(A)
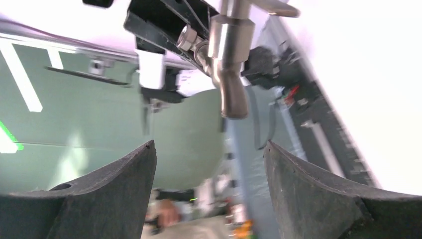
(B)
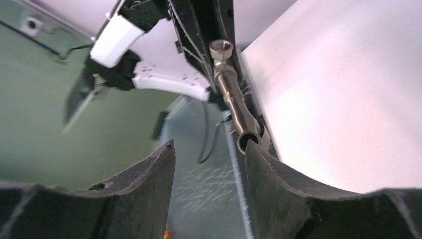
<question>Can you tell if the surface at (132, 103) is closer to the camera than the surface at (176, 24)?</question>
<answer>nope</answer>
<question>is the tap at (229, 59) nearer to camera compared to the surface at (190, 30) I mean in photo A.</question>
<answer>yep</answer>
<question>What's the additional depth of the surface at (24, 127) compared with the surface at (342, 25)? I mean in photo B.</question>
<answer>My estimate is 889 millimetres.</answer>
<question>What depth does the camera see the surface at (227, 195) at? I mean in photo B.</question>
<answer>It's about 562 millimetres away.</answer>
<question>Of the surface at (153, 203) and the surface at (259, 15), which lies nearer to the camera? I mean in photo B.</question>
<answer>That's the surface at (153, 203).</answer>
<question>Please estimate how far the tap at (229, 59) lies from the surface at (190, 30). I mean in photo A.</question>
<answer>101 millimetres or so.</answer>
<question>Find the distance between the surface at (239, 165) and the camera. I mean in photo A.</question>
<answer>Approximately 838 millimetres.</answer>
